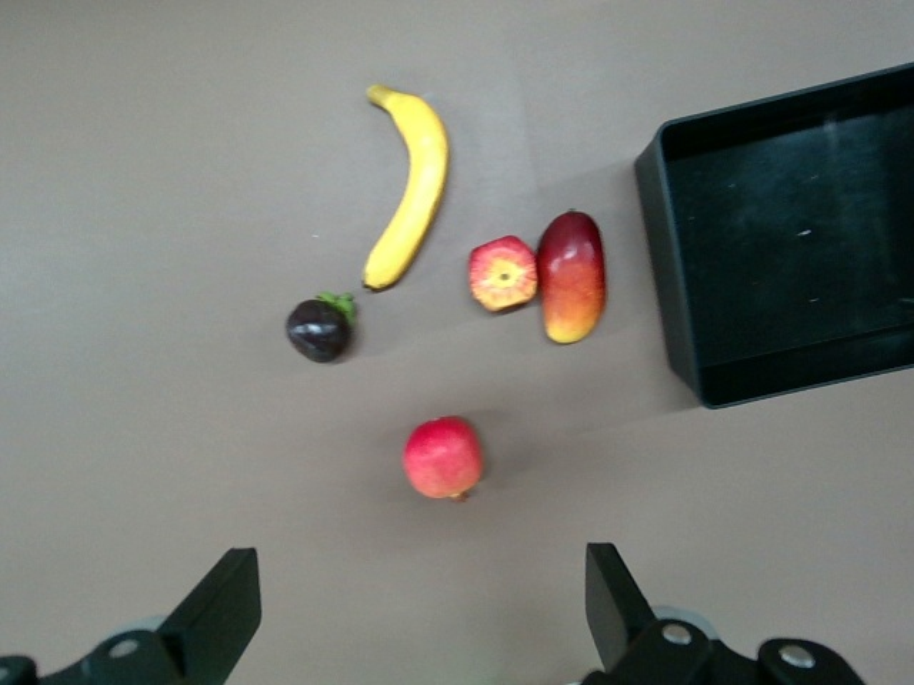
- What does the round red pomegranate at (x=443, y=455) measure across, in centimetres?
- Around 7.7 cm across.
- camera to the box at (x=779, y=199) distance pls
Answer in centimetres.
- 53.3 cm.
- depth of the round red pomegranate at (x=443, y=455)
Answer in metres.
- I'd say 0.527 m.
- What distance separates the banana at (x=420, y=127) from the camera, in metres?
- Somewhere near 0.502 m.
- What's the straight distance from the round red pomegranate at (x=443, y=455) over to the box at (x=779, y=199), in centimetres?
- Around 40.9 cm.
